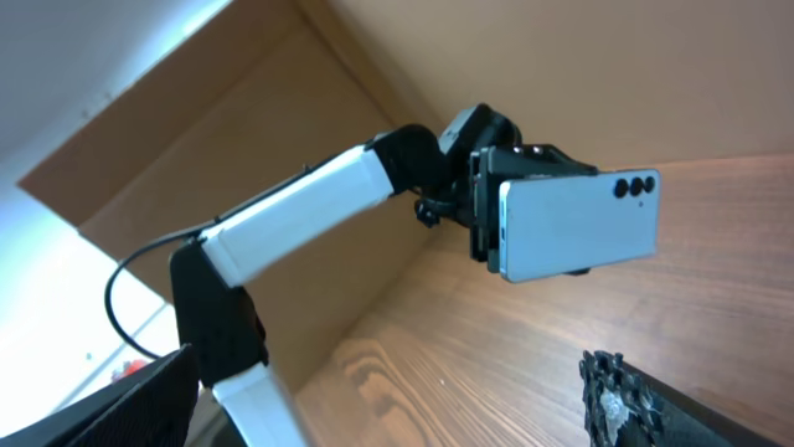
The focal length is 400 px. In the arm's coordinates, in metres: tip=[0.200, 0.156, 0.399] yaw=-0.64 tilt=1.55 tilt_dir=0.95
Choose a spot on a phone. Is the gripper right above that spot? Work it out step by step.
Phone: pixel (577, 221)
Spot straight below the gripper: below the image
Error right in the image ≈ 0.067 m
Error up in the image ≈ 0.191 m
Image right, in the arm's axes = (cos(yaw), sin(yaw)) = (cos(-0.64), sin(-0.64)) = (0.802, -0.597)
Image up, in the arm's axes = (-sin(yaw), cos(yaw)) = (0.597, 0.802)
Move = error right × image right + error up × image up = 0.067 × (0.802, -0.597) + 0.191 × (0.597, 0.802) = (0.168, 0.113) m
Target = tip + move = (0.200, 0.156) + (0.168, 0.113) = (0.368, 0.269) m
Length of the move = √(0.168² + 0.113²) = 0.202 m
Lined up (within 0.02 m)? 0.202 ≥ 0.02, so no
